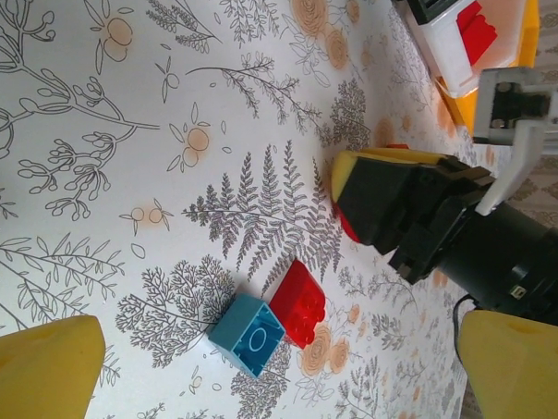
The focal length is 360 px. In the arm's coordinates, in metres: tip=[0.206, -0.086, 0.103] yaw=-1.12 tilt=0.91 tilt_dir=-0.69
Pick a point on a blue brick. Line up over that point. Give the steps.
Blue brick: at (248, 333)
Where the gripper would land: (114, 263)
Error right in the picture ≈ 0.060 m
Error up in the picture ≈ -0.050 m
Picture right, in the arm's axes = (cos(yaw), sin(yaw)) = (cos(-1.12), sin(-1.12)) = (0.436, -0.900)
Picture up, in the arm's axes = (-sin(yaw), cos(yaw)) = (0.900, 0.436)
Move = error right × picture right + error up × picture up = 0.060 × (0.436, -0.900) + (-0.050) × (0.900, 0.436) = (-0.019, -0.076) m
Goal = tip + move = (0.206, -0.086) + (-0.019, -0.076) = (0.187, -0.162) m
Distance to move = √((-0.019)² + (-0.076)²) = 0.078 m
Lined up already (within 0.02 m)? 0.078 ≥ 0.02, so no
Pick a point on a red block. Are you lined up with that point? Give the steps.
Red block: at (298, 302)
Where the gripper would land: (114, 263)
Error right in the picture ≈ 0.104 m
Error up in the picture ≈ -0.047 m
Picture right, in the arm's axes = (cos(yaw), sin(yaw)) = (cos(-1.12), sin(-1.12)) = (0.436, -0.900)
Picture up, in the arm's axes = (-sin(yaw), cos(yaw)) = (0.900, 0.436)
Move = error right × picture right + error up × picture up = 0.104 × (0.436, -0.900) + (-0.047) × (0.900, 0.436) = (0.003, -0.114) m
Goal = tip + move = (0.206, -0.086) + (0.003, -0.114) = (0.209, -0.200) m
Distance to move = √(0.003² + (-0.114)²) = 0.114 m
Lined up (within 0.02 m)? 0.114 ≥ 0.02, so no
